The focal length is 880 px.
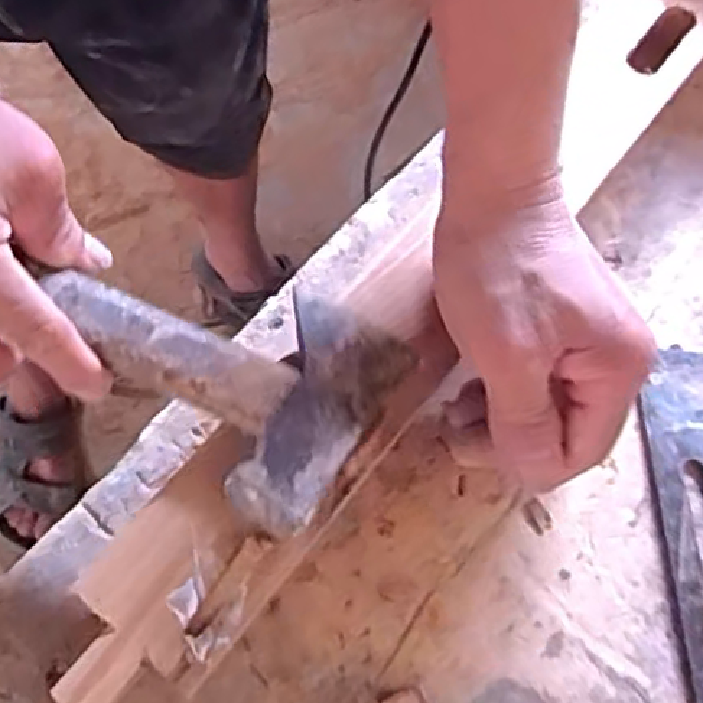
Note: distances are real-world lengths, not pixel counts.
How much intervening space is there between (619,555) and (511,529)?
1.94 inches

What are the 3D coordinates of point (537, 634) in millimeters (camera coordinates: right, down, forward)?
(77, 118, 400)

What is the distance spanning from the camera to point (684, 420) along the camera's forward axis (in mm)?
446

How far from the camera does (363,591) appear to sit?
1.300 feet

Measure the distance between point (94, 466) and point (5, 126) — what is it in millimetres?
847

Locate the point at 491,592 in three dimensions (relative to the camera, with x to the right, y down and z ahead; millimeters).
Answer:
(59, 102, 405)

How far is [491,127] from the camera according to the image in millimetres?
325

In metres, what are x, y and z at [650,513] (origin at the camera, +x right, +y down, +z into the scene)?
(0.134, 0.071, 0.428)

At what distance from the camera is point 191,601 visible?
1.106ft

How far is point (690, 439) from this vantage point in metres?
0.441

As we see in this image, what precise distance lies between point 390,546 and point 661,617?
12.0 centimetres

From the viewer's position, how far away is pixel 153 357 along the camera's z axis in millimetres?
346

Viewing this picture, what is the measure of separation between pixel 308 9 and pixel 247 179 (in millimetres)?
586

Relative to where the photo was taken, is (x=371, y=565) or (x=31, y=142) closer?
(x=31, y=142)

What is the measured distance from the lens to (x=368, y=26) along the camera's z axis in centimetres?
134.2

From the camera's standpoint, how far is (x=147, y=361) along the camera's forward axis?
34.6 cm

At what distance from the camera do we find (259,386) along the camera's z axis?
35.1 centimetres

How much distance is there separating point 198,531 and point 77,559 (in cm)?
7.8

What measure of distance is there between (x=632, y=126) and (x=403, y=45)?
0.927 m

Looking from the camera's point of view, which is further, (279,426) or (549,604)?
(549,604)

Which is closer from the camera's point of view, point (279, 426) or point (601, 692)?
point (279, 426)
